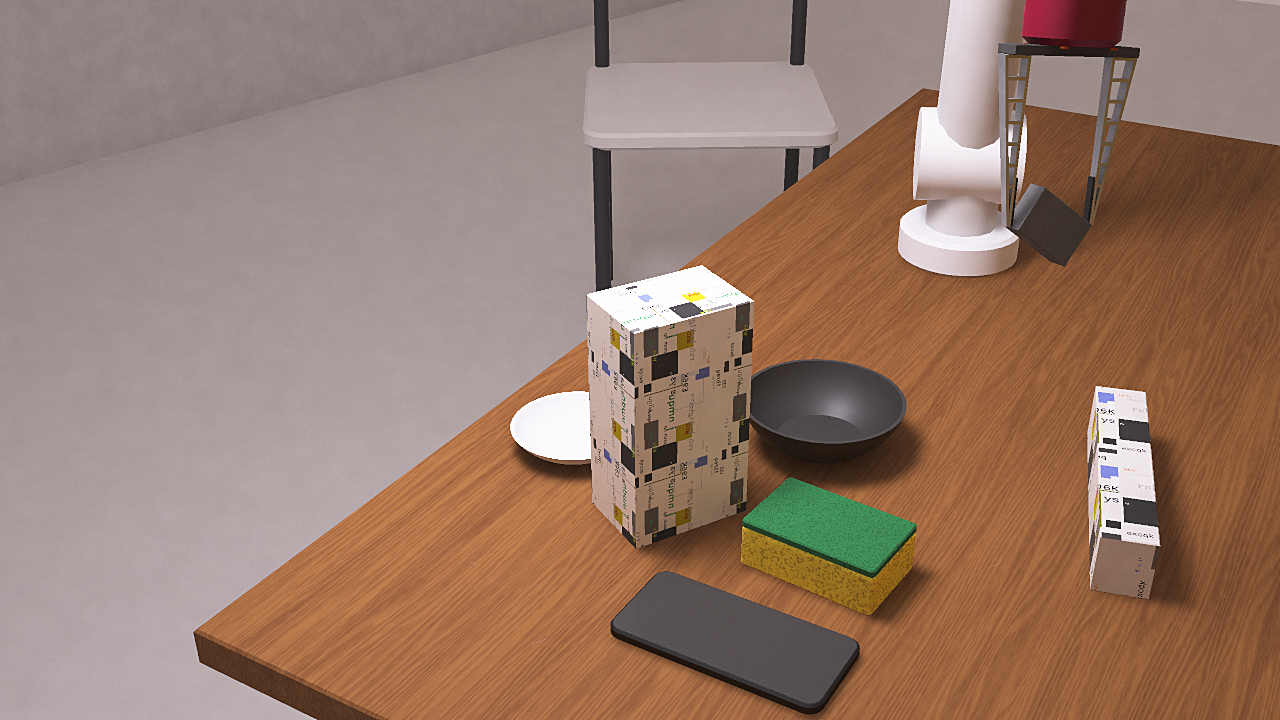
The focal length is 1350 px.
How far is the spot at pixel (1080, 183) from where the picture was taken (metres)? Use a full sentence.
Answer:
The camera sees the spot at pixel (1080, 183) at a depth of 1.553 m.
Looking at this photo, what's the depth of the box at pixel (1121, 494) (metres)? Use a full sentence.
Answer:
Measured from the camera, the box at pixel (1121, 494) is 0.927 m away.
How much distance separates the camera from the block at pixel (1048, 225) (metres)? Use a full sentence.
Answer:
Measured from the camera, the block at pixel (1048, 225) is 0.822 m away.
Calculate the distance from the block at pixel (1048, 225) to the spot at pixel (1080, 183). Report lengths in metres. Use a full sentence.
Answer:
The real-world distance between the block at pixel (1048, 225) and the spot at pixel (1080, 183) is approximately 0.784 m.
